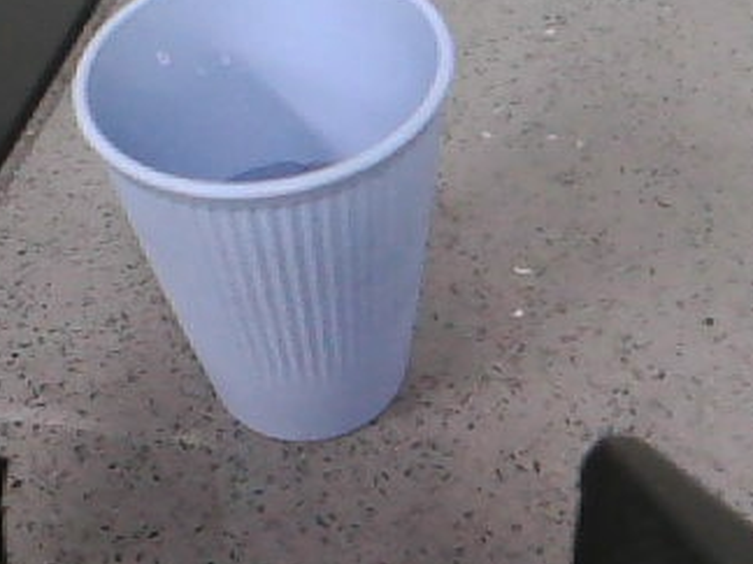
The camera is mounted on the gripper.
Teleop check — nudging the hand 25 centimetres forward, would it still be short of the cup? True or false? false
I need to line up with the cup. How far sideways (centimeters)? About 0.4 centimetres to the left, I think.
